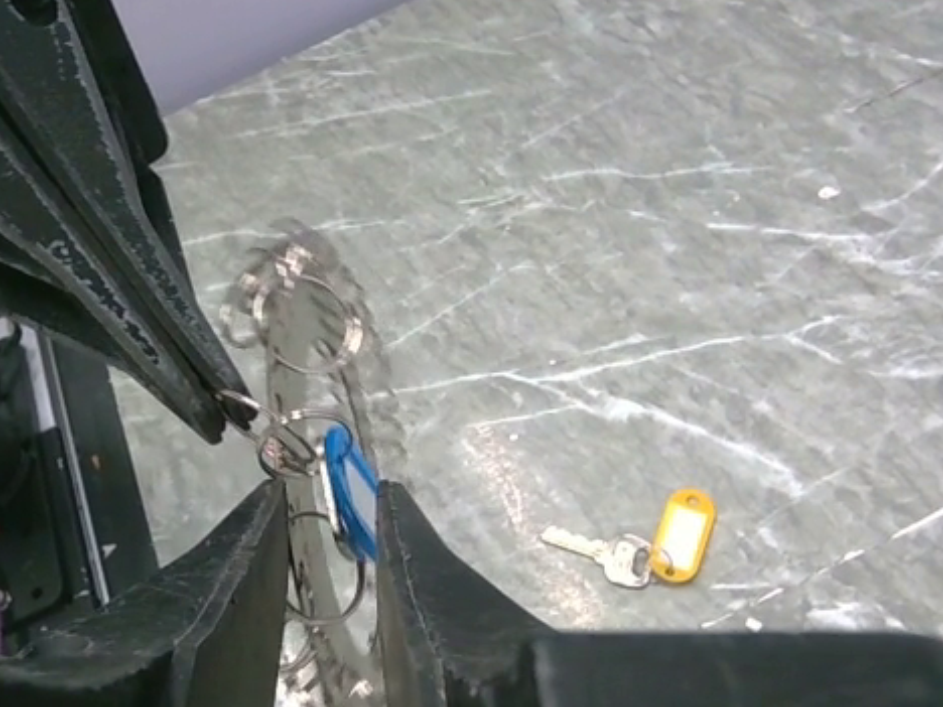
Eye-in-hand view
The correct sideways move for the gripper to avoid the yellow tag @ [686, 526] is to the left.
As viewed by the camera, the gripper fingers sit, relative to the bare silver key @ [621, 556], on the left.
